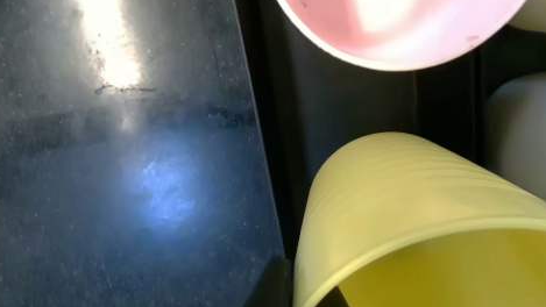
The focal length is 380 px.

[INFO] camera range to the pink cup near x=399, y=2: 0.175 m.
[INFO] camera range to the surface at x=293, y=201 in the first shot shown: 0.198 m.
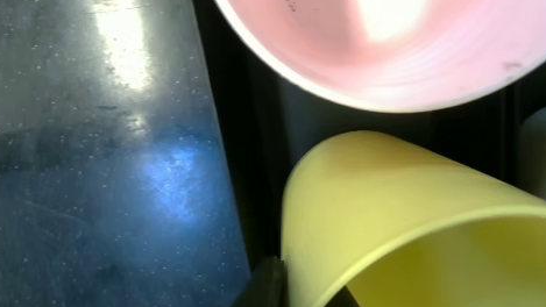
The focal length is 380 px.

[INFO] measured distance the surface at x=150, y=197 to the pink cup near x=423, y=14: 0.133 m.
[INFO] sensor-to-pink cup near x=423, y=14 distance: 0.139 m.
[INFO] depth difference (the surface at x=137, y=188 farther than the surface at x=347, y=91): 0.094 m.
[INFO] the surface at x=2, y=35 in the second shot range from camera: 0.153 m.
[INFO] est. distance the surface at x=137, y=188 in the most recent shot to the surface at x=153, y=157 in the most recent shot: 0.016 m.
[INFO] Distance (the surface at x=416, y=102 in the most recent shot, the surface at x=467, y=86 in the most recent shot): 0.012 m.
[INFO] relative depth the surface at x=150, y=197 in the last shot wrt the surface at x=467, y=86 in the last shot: 0.095 m.
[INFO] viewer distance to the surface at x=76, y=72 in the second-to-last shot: 0.184 m.
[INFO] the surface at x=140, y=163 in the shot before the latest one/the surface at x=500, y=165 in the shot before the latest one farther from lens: The surface at x=140, y=163 in the shot before the latest one.
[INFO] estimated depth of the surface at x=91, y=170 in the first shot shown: 0.194 m.
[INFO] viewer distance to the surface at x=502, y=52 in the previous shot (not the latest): 0.171 m.
